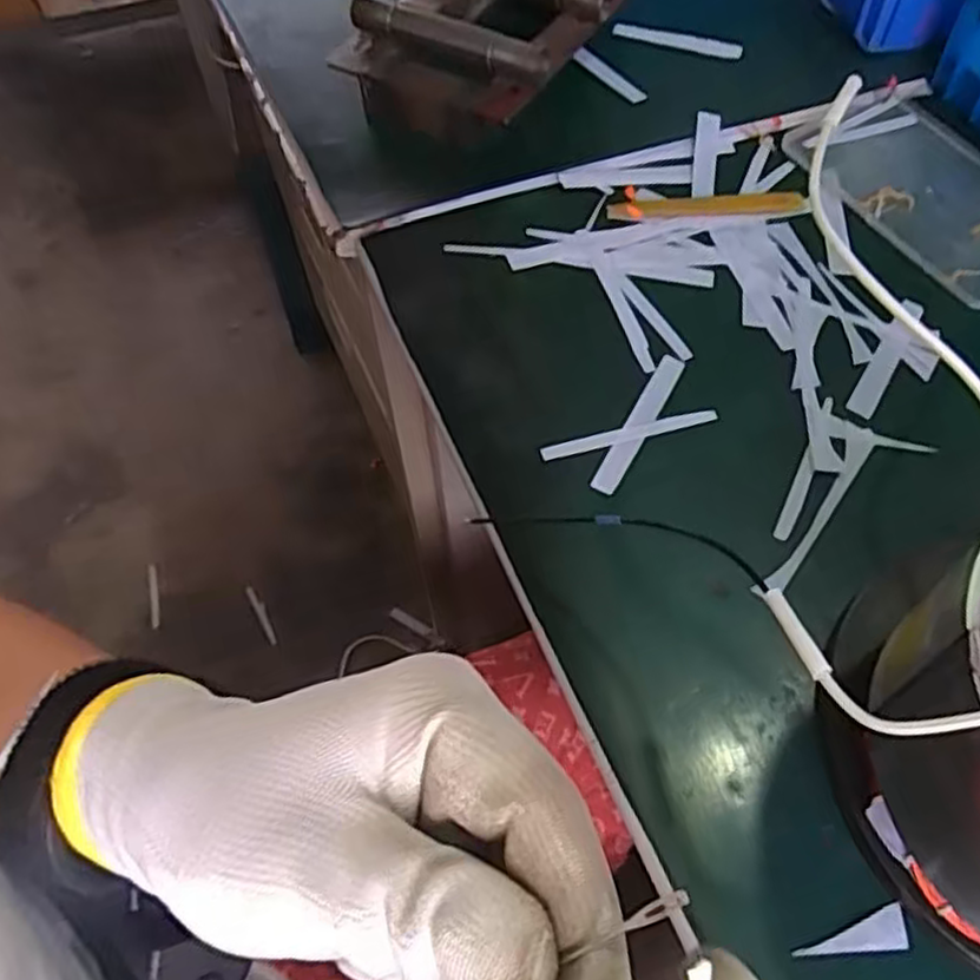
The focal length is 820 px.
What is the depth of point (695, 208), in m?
0.530
